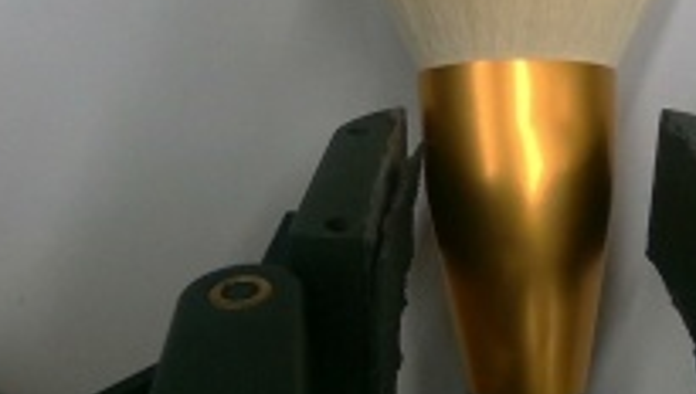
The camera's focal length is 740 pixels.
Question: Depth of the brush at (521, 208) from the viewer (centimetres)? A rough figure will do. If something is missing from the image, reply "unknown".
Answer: 10

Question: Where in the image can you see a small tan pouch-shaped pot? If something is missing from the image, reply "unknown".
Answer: unknown

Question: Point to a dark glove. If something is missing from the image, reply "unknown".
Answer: unknown

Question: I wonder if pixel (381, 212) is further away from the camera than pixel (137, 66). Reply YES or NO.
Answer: NO.

